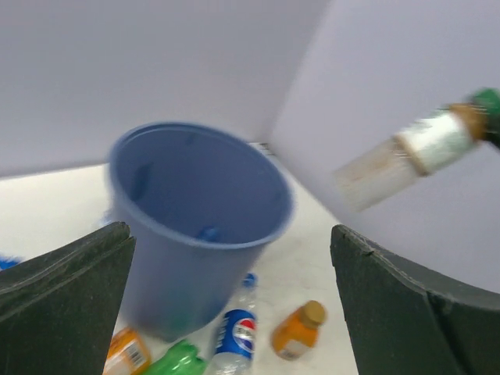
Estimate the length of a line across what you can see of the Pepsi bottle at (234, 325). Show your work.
Physical span: about 5.4 cm
Endpoints: (222, 322), (254, 332)
Apparent span = sqrt((254 - 222)^2 + (332 - 322)^2) = 34 px
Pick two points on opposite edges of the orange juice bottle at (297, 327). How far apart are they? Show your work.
Physical span: about 6.2 cm
Endpoints: (287, 317), (313, 345)
Apparent span = sqrt((313 - 287)^2 + (345 - 317)^2) = 38 px
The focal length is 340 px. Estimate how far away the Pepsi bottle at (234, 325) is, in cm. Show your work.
Depth = focal length * physical span / apparent span = 340 * 5.4 / 34 = 54.0 cm
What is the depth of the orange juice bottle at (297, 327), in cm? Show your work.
Depth = focal length * physical span / apparent span = 340 * 6.2 / 38 = 55.5 cm
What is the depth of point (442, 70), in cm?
72.7
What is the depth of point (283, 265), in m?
0.742
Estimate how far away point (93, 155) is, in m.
0.769
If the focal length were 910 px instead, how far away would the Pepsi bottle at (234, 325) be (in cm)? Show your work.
Depth = focal length * physical span / apparent span = 910 * 5.4 / 34 = 144.5 cm
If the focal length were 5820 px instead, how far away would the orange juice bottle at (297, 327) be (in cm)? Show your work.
Depth = focal length * physical span / apparent span = 5820 * 6.2 / 38 = 949.6 cm
